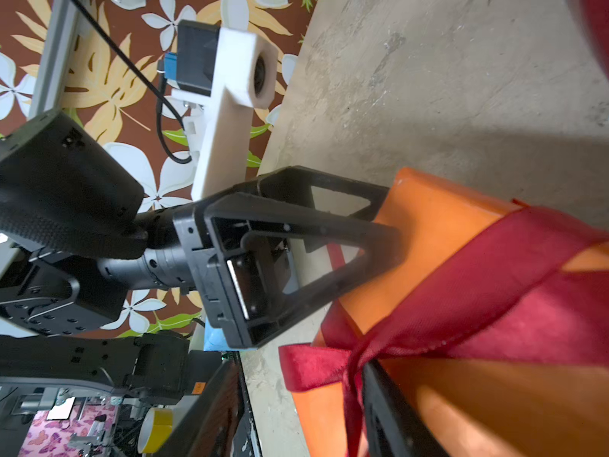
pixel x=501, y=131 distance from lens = 0.16 m
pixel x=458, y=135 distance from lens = 0.19 m
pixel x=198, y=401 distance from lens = 0.07 m
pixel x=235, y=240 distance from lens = 0.11 m
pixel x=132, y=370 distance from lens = 0.34 m
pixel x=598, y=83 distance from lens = 0.13 m
